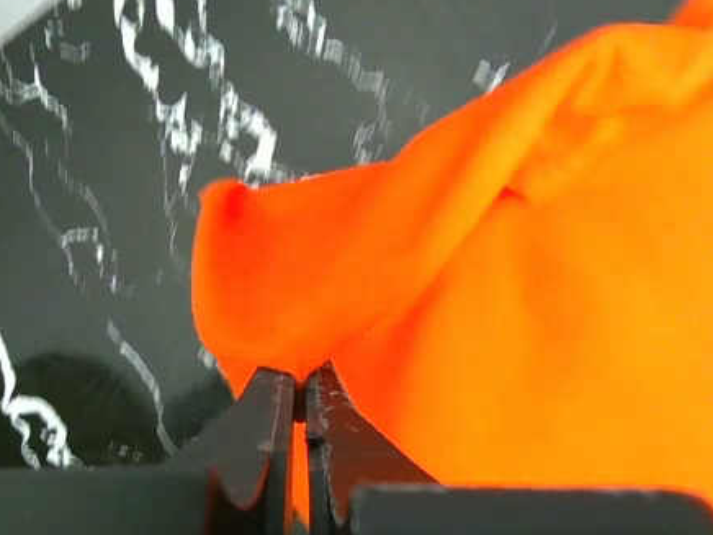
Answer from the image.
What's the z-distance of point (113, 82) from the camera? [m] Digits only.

0.244

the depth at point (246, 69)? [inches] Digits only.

9.2

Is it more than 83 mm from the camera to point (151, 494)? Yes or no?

No

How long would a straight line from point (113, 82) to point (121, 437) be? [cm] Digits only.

13.6

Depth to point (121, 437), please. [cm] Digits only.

22.6

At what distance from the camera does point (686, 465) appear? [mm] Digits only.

173

